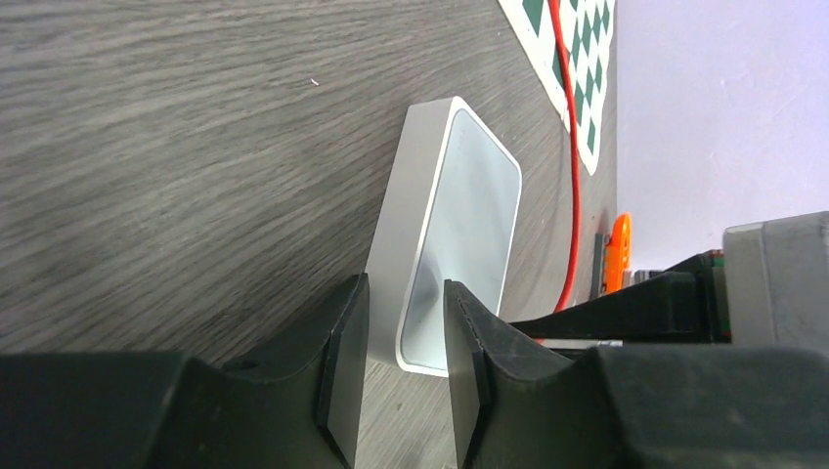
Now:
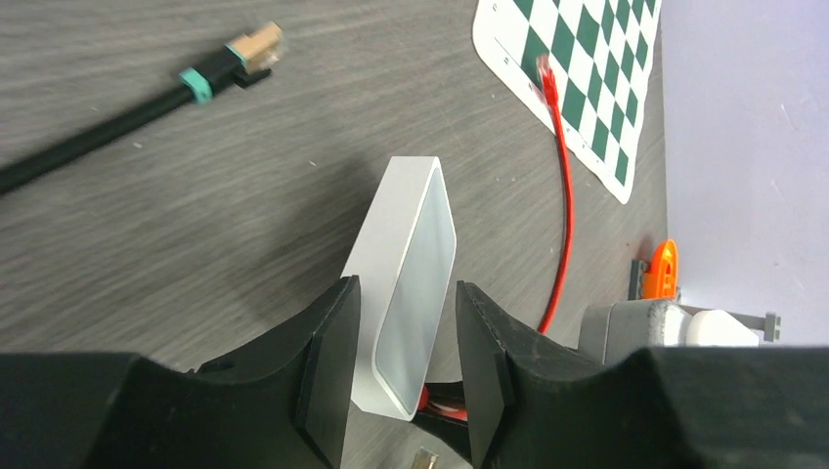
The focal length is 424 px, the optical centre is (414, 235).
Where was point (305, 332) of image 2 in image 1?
on the gripper
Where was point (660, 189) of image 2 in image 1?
[614, 162]
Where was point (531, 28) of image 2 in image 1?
out of view
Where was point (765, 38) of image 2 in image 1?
[711, 13]
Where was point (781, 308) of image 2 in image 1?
hidden
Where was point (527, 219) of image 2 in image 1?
[525, 183]
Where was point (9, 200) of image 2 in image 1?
out of view
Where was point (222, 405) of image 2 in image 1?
on the gripper
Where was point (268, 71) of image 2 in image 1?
out of view
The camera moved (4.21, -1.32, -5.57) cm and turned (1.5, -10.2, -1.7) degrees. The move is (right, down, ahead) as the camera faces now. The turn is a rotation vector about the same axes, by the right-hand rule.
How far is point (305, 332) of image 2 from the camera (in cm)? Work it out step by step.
Match in image 1: it moves with the camera, so can't triangulate
Depth by eye ≈ 9.3 cm
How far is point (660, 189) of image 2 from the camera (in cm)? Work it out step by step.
Match in image 1: (614, 162)
Lens distortion: small
Without the rotation = (614, 162) rotated by (-1.5, 10.2, 1.7) degrees = (717, 174)
Parallax in x = 717 − 660 = 57 px
Pixels from centre = 717 − 414 = 303 px
Depth = (focal length × move right − pixels from centre × move ahead) / parallax = (424 × 4.21 − 303 × (-5.57)) / 57 = (1785.04 − (-1687.71)) / 57 = 3472.75 / 57 = 60.9 cm
